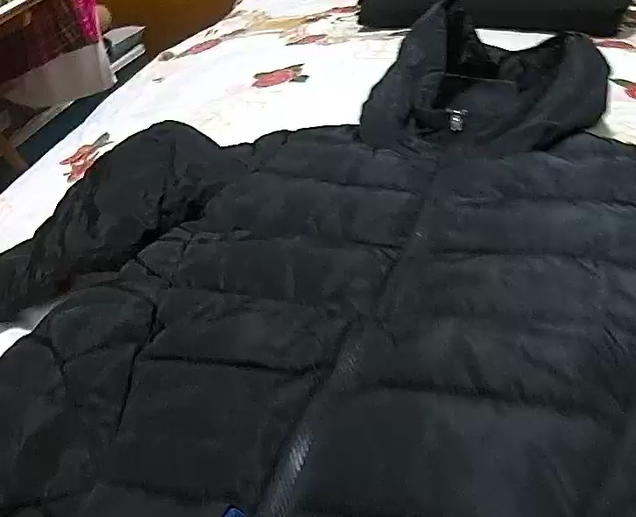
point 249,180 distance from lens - 46.9 centimetres
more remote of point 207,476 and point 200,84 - Point 200,84
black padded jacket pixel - 448,337
